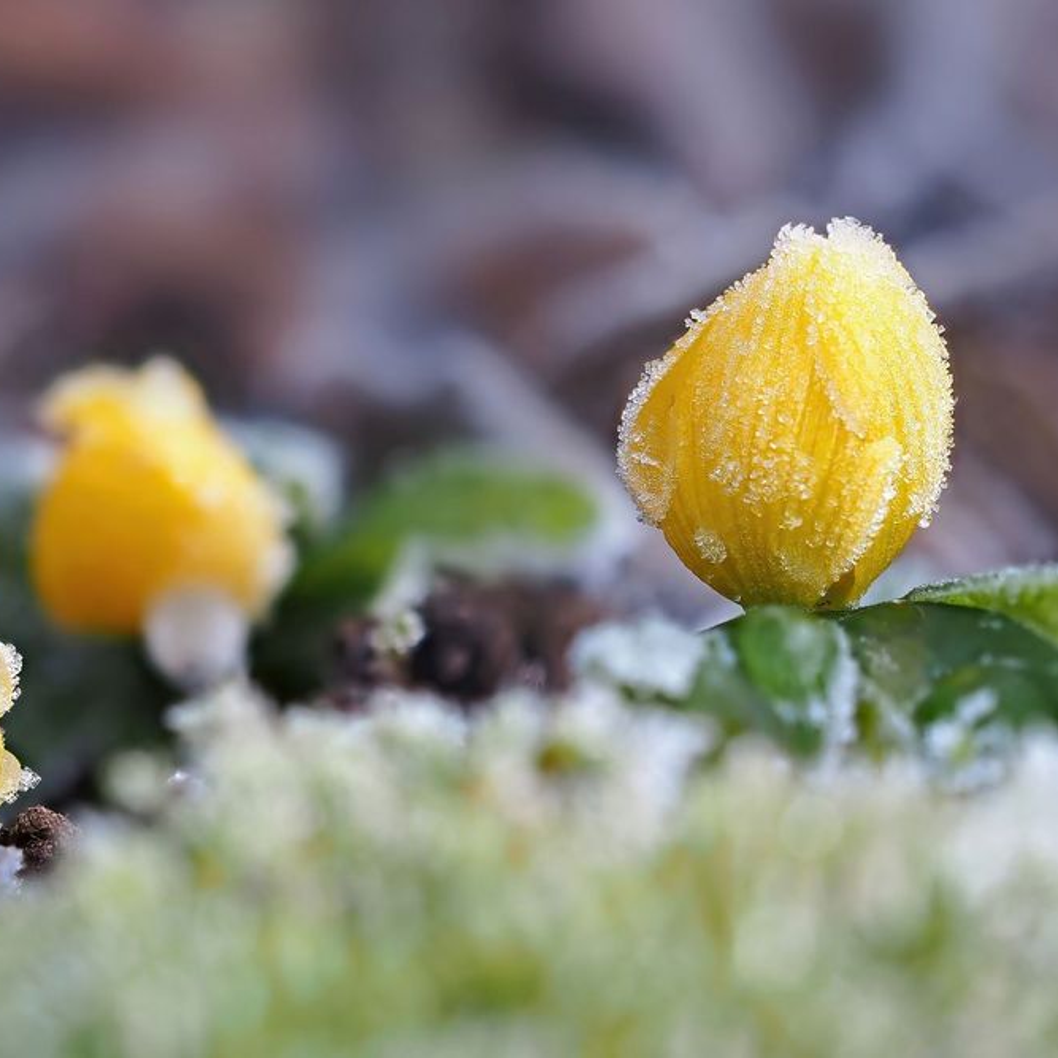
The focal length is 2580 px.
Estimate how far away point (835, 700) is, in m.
0.11
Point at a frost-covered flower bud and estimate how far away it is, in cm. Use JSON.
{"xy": [795, 422], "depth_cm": 12.5}
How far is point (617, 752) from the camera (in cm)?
10.0
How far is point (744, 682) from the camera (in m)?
0.11
